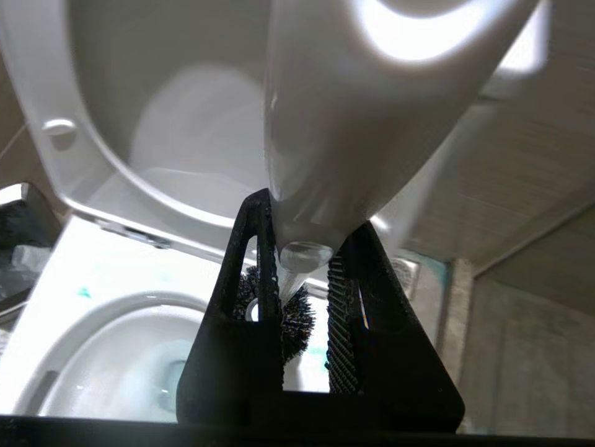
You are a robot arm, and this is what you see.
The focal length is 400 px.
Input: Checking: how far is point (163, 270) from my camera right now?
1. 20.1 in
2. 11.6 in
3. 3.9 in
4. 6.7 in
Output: 1. 20.1 in
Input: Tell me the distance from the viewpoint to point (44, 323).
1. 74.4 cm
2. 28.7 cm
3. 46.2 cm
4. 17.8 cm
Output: 3. 46.2 cm
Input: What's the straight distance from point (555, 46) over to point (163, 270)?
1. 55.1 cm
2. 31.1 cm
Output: 1. 55.1 cm
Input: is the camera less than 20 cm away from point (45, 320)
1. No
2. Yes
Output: 1. No
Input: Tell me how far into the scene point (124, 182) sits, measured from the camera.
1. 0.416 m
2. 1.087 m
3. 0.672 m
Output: 1. 0.416 m
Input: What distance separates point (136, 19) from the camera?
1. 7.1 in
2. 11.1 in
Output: 2. 11.1 in
